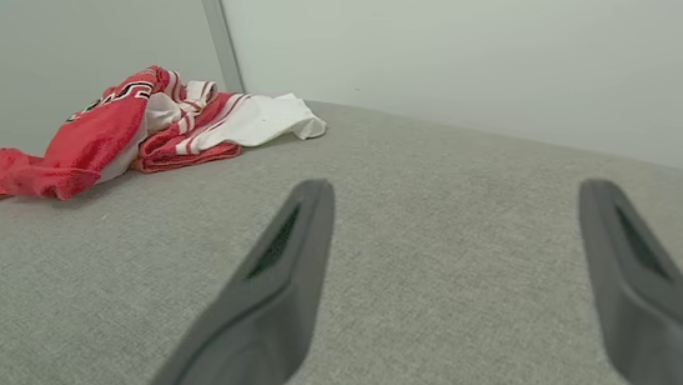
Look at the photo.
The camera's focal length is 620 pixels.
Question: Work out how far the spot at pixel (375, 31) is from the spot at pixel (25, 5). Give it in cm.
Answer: 45.3 cm.

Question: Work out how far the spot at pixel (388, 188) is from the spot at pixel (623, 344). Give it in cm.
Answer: 35.8 cm.

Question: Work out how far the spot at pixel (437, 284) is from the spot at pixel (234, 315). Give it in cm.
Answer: 25.3 cm.

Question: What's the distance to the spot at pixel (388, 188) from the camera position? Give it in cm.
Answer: 43.6 cm.

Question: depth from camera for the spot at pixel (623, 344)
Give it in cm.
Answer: 8.0 cm.

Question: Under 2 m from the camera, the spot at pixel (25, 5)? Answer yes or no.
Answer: Yes.

